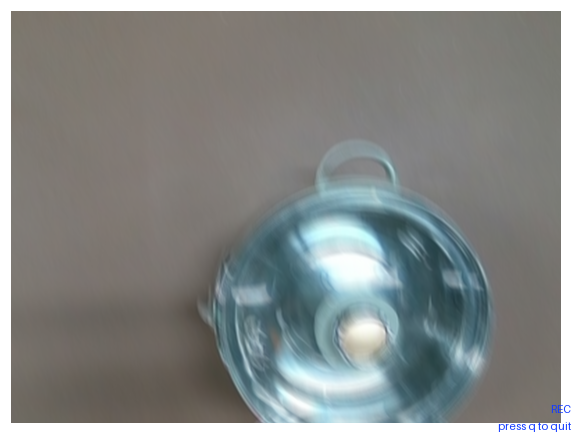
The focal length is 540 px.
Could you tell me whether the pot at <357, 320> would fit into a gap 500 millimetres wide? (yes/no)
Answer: Yes
